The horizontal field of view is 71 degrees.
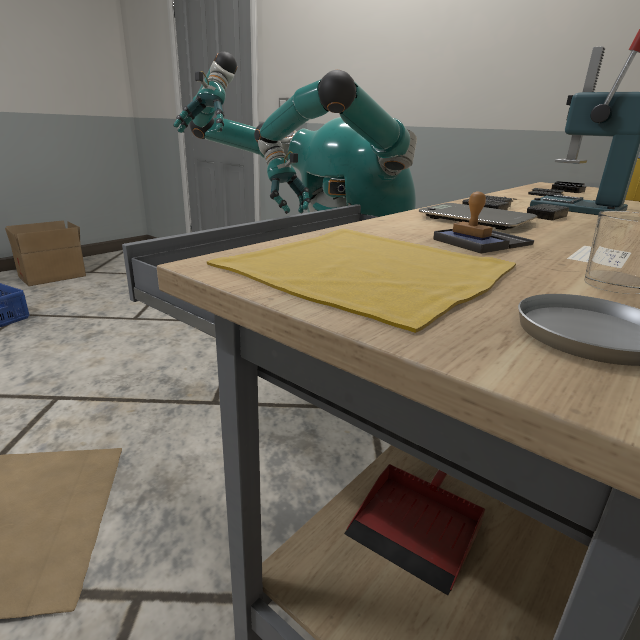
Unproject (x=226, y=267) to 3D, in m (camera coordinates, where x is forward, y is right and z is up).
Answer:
(0.593, -0.124, 0.070)

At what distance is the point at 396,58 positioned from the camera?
7.170 feet

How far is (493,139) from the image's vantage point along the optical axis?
6.581 feet

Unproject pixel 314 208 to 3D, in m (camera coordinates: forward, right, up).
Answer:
(1.580, -0.020, 0.396)

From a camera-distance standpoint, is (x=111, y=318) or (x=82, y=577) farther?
(x=111, y=318)

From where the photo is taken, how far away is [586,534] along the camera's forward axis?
421 millimetres

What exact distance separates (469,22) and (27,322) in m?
2.728

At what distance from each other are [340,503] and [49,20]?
150.92 inches

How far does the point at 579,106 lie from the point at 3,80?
358.5 centimetres

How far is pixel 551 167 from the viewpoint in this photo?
1890 millimetres

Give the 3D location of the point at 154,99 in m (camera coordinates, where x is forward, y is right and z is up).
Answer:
(3.524, -1.310, 1.745)

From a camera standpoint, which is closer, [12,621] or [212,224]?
[12,621]

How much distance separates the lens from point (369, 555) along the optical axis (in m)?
0.951

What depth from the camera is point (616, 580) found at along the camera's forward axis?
0.368m

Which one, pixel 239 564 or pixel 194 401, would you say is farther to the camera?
pixel 194 401

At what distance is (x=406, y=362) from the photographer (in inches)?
15.12

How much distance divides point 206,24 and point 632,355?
11.126ft

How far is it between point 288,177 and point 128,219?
318.3cm

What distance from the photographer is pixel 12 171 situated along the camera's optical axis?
10.600 feet

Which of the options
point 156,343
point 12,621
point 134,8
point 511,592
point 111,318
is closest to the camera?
point 511,592

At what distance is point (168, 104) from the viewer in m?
3.428

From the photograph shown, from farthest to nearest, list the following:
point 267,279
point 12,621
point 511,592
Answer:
point 12,621
point 511,592
point 267,279

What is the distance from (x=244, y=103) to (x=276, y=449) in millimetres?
2320
